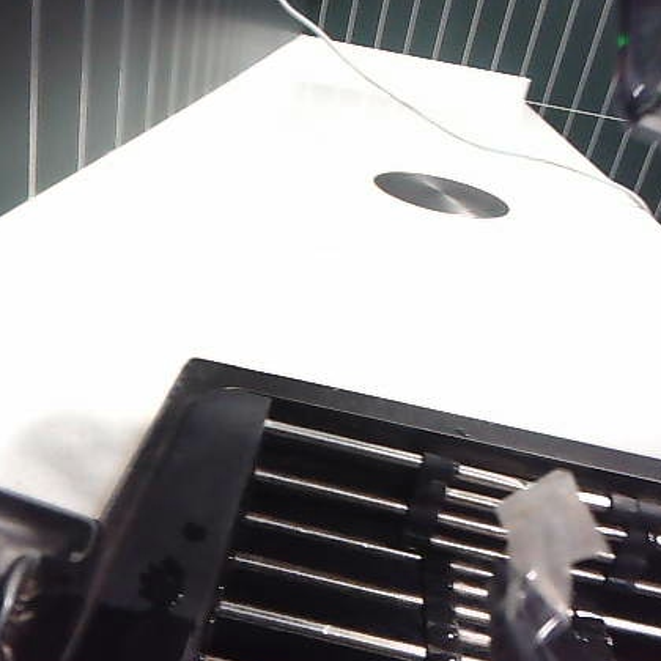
Question: how much further forward from the jaw tips to the slatted black rack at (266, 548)
Answer: Approx. 20.2cm

